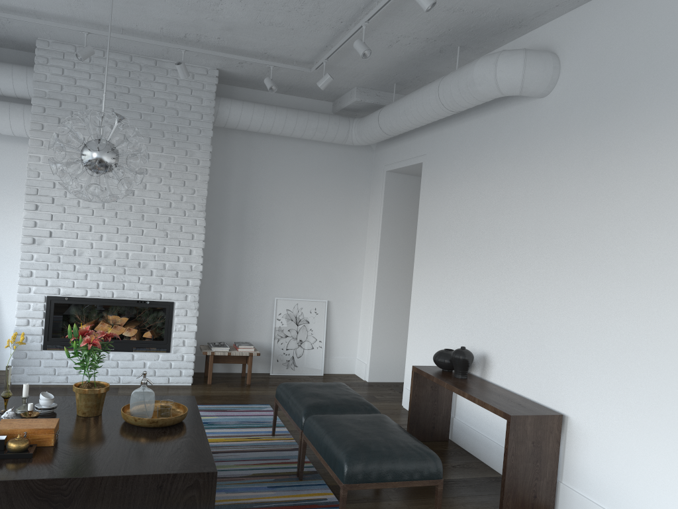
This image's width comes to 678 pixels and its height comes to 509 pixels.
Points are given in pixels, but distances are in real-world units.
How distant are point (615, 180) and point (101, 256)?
14.8ft

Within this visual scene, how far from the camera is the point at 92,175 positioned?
3.27 meters

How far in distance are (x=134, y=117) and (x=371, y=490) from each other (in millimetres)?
4080

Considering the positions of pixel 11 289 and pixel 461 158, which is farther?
pixel 11 289

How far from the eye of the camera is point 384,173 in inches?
267

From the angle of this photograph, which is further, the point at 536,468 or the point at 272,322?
the point at 272,322

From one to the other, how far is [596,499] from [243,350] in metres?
3.83

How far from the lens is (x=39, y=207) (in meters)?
5.47

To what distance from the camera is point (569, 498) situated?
3562mm

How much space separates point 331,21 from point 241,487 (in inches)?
131

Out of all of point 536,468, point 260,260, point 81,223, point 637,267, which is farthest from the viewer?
point 260,260

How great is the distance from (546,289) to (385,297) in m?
3.03

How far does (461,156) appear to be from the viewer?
16.8ft

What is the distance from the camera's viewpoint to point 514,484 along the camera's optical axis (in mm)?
3527

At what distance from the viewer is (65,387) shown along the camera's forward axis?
553 centimetres

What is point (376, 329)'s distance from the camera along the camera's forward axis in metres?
6.80

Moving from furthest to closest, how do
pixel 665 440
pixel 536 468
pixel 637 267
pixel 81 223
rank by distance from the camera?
pixel 81 223, pixel 536 468, pixel 637 267, pixel 665 440

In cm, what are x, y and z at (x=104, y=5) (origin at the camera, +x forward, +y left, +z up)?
(450, 180, 191)

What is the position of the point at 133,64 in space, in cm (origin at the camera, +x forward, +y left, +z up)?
(568, 199, 183)

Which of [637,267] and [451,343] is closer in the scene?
[637,267]

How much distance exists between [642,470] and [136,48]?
5.24m

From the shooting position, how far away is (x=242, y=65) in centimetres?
578

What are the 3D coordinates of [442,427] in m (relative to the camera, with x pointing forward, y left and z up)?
(4.86, -0.86, -1.43)
